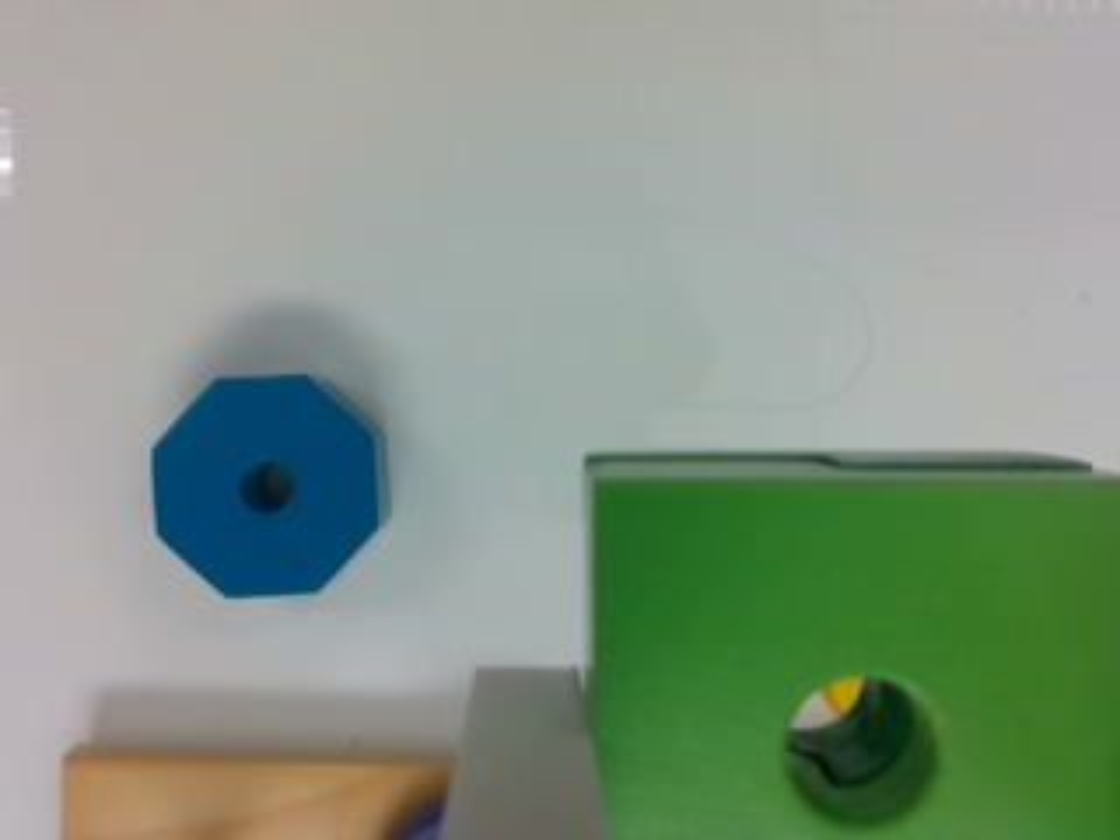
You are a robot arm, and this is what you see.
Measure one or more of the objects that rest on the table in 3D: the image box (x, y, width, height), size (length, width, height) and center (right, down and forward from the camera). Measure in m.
- blue octagonal block: [154, 374, 234, 224], [0.069, 0.068, 0.027], [-0.093, 0.020, 0.354] m

